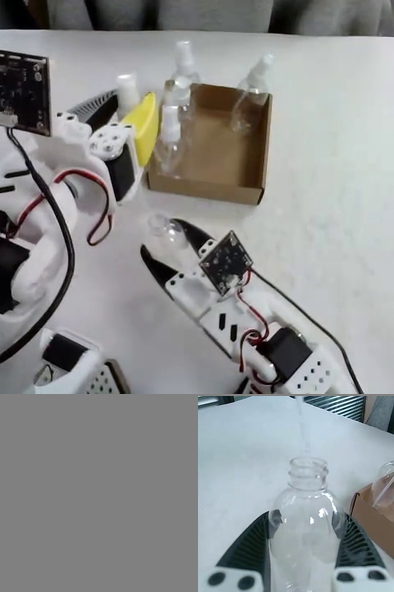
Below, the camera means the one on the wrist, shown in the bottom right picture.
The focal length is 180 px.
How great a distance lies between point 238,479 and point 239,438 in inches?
7.68

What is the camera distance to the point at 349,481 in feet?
1.159

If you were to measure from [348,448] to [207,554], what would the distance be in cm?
37.5

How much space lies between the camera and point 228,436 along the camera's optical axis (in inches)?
20.50

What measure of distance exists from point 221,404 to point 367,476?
2.158ft

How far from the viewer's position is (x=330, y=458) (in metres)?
0.422

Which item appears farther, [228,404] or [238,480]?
[228,404]

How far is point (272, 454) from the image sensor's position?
0.443 metres

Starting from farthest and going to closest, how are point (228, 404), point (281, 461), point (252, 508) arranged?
point (228, 404)
point (281, 461)
point (252, 508)

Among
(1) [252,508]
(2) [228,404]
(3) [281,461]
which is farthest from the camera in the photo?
(2) [228,404]

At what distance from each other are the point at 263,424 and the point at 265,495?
1.146 feet

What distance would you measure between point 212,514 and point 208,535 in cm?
4.1

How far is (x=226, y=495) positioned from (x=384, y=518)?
25.9 centimetres

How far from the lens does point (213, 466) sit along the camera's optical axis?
0.409 metres

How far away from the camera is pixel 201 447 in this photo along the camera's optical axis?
474 mm

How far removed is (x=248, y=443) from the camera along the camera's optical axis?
490 millimetres

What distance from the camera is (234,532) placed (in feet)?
0.872

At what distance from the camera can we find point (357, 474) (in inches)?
14.53

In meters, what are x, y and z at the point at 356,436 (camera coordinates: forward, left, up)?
(0.506, -0.168, 0.162)

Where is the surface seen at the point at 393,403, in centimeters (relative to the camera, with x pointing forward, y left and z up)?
(41.8, -22.9, 21.1)

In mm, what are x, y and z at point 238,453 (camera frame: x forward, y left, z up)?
(452, 136, 98)

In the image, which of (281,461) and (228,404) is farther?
(228,404)

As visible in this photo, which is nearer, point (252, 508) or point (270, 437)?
point (252, 508)
